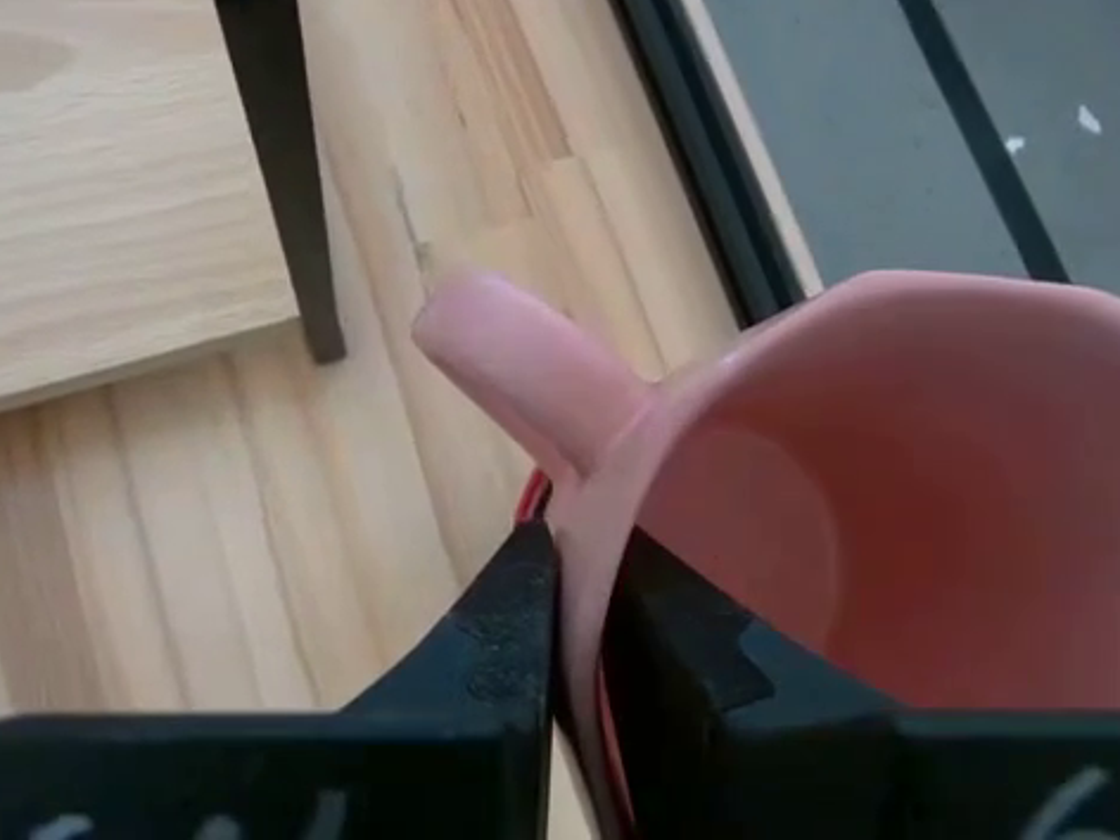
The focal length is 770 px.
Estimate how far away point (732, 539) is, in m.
0.14
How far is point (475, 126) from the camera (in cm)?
30.5
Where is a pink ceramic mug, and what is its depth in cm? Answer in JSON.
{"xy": [955, 473], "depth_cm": 12.0}
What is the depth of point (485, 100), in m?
0.31
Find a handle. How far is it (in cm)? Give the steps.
Pixel: (554, 387)
Opposite edges: (440, 288), (609, 440)
Size in pixels = √((609 - 440)² + (440 - 288)²) = 227 px
Actual size ≈ 3.1 cm
Distance = focal length · actual size / size in pixels = 770 · 3.1 / 227 = 10.5 cm
